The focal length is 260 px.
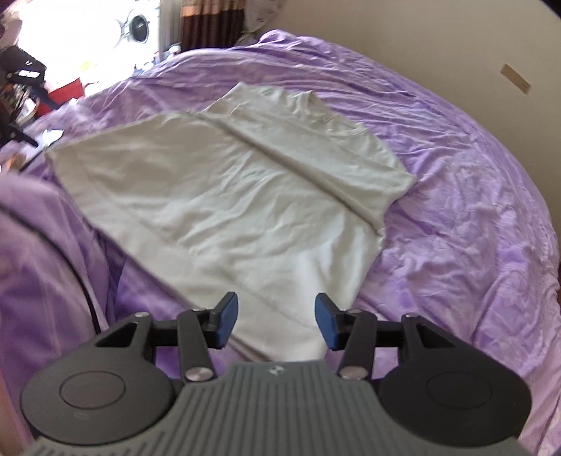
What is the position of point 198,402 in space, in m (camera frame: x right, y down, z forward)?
(-0.016, 0.035, 0.046)

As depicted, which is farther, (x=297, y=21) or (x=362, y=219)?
(x=297, y=21)

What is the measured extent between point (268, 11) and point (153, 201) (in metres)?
2.147

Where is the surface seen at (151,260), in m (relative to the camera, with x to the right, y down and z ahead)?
(-0.131, 0.025, 0.257)

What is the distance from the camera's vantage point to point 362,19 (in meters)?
1.375

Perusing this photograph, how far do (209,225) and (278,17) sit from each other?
224.3cm

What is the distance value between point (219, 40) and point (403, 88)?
4.731 ft

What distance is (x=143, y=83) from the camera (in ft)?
1.832

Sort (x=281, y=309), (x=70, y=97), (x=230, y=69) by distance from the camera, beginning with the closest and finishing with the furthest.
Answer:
(x=281, y=309) → (x=230, y=69) → (x=70, y=97)

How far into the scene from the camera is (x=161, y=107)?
519 millimetres

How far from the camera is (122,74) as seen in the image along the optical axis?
170.3 cm

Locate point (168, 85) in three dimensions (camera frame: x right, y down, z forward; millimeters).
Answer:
(-284, -405, 577)

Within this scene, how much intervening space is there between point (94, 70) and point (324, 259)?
3.059m

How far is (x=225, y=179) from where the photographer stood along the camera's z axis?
17.81 inches

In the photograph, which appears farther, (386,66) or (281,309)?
(386,66)

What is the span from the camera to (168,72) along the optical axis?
0.603 m

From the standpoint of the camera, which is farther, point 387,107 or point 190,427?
point 387,107

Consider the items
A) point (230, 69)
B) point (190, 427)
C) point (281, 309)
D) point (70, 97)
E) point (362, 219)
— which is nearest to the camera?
point (190, 427)

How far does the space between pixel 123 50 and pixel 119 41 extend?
0.111 metres

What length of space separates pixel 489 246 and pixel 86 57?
3431mm

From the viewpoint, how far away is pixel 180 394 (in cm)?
5.0

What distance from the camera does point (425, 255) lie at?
1.385 feet

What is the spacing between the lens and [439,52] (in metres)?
1.233
